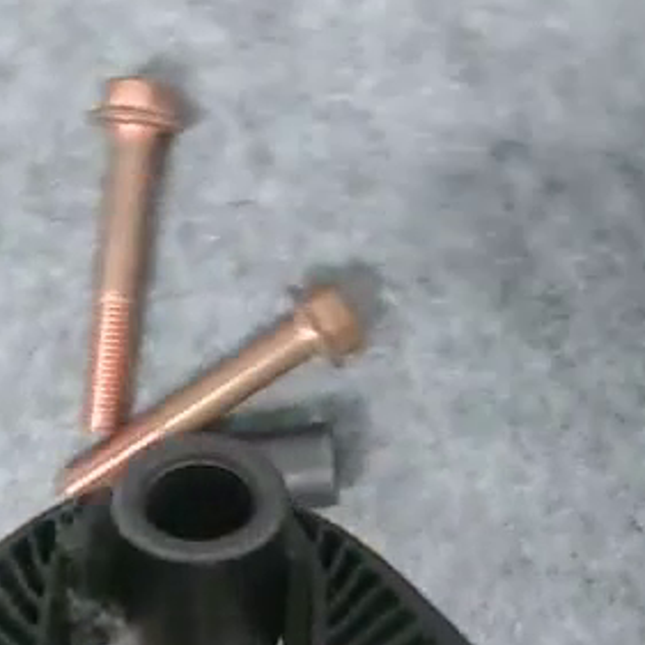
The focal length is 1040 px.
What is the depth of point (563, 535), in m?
0.216
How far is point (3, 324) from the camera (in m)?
0.234
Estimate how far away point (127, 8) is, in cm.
23.1
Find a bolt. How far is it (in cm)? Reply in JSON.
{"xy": [138, 111], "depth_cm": 21.5}
